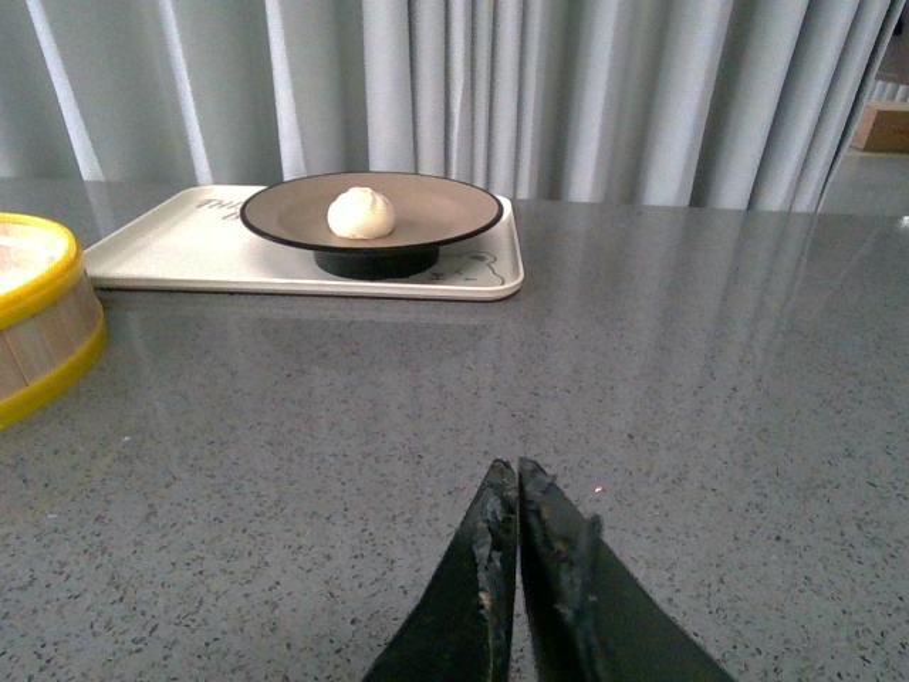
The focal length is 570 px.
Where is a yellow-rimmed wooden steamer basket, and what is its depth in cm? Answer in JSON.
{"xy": [51, 316], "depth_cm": 31.7}
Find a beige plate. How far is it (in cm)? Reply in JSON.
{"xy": [441, 212], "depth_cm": 54.9}
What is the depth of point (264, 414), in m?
0.315
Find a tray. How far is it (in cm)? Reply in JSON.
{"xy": [191, 245], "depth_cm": 53.6}
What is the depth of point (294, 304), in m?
0.434
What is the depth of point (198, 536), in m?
0.240
